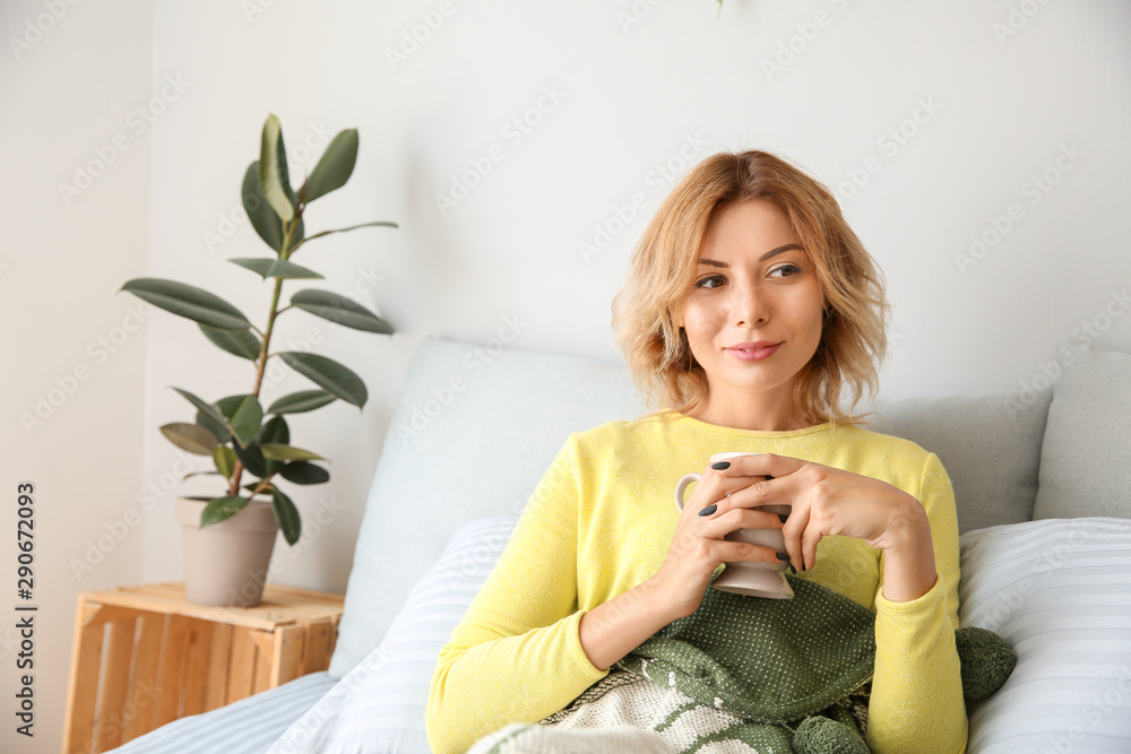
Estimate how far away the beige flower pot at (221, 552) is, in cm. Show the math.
Endpoints: (212, 498), (212, 606)
Physical size: about 22.0 cm
Apparent size = 606 - 498 = 108 px
Focal length: about 870 px
Depth = focal length * physical size / apparent size = 870 * 22.0 / 108 = 177.2 cm
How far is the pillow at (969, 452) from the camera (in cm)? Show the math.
Endpoints: (872, 428), (1045, 428)
Physical size: about 25.8 cm
Apparent size = 1045 - 872 = 173 px
Depth = focal length * physical size / apparent size = 870 * 25.8 / 173 = 129.7 cm
